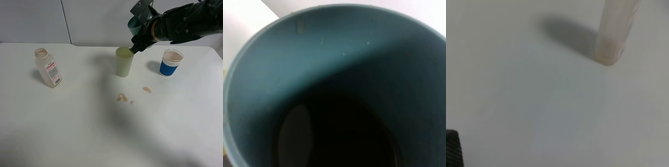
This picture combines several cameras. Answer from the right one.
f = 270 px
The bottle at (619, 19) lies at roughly 39.1 cm from the camera.
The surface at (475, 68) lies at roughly 44.4 cm from the camera.
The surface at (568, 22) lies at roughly 52.9 cm from the camera.
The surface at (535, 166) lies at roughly 35.6 cm from the camera.
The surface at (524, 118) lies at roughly 39.7 cm from the camera.
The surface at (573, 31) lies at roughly 51.4 cm from the camera.
